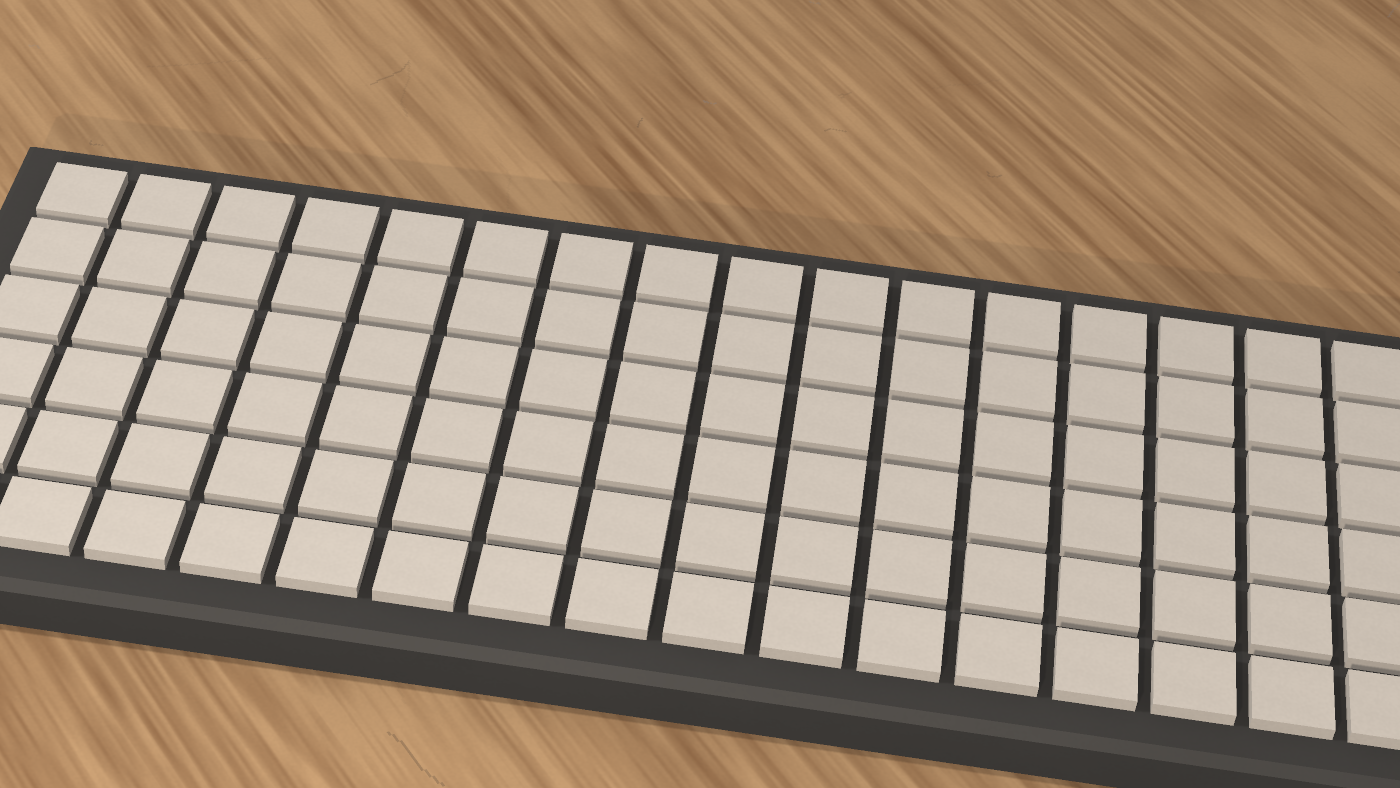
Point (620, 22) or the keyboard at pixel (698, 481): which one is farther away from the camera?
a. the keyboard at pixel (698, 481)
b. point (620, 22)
b.
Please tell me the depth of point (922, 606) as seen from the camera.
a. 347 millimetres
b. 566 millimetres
b.
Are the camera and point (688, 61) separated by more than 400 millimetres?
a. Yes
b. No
a.
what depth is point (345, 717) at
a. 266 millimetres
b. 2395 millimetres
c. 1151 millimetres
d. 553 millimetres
d.
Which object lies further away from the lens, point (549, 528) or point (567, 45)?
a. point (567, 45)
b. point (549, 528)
a.
